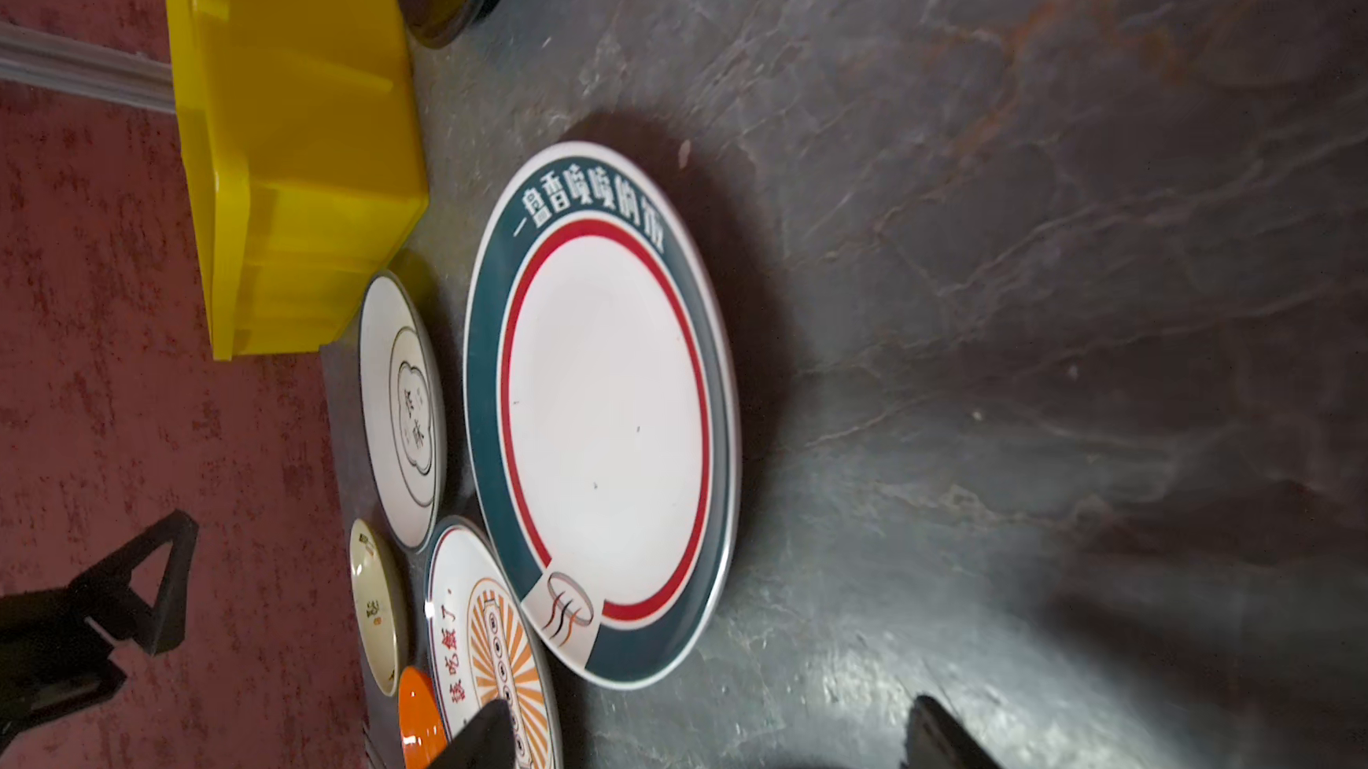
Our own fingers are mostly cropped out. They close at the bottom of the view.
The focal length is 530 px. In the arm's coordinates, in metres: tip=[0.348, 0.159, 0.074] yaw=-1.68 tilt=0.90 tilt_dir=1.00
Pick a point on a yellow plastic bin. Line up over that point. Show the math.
Yellow plastic bin: pixel (288, 46)
Spot straight below the gripper: (870, 627)
Error right in the image ≈ -0.291 m
Error up in the image ≈ 0.217 m
Image right, in the arm's axes = (cos(yaw), sin(yaw)) = (cos(-1.68), sin(-1.68)) = (-0.109, -0.994)
Image up, in the arm's axes = (-sin(yaw), cos(yaw)) = (0.994, -0.109)
Move = error right * image right + error up * image up = -0.291 * (-0.109, -0.994) + 0.217 * (0.994, -0.109) = (0.247, 0.266) m
Goal = tip + move = (0.348, 0.159) + (0.247, 0.266) = (0.595, 0.425) m
Length of the move = sqrt(0.247^2 + 0.266^2) = 0.363 m
Already lined up (within 0.02 m)? 0.363 >= 0.02, so no
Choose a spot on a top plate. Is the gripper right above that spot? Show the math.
Top plate: pixel (403, 423)
Spot straight below the gripper: (870, 627)
Error right in the image ≈ -0.368 m
Error up in the image ≈ 0.025 m
Image right, in the arm's axes = (cos(yaw), sin(yaw)) = (cos(-1.68), sin(-1.68)) = (-0.109, -0.994)
Image up, in the arm's axes = (-sin(yaw), cos(yaw)) = (0.994, -0.109)
Move = error right * image right + error up * image up = -0.368 * (-0.109, -0.994) + 0.025 * (0.994, -0.109) = (0.065, 0.363) m
Goal = tip + move = (0.348, 0.159) + (0.065, 0.363) = (0.413, 0.522) m
Length of the move = sqrt(0.065^2 + 0.363^2) = 0.369 m
Lined up (within 0.02 m)? 0.369 >= 0.02, so no
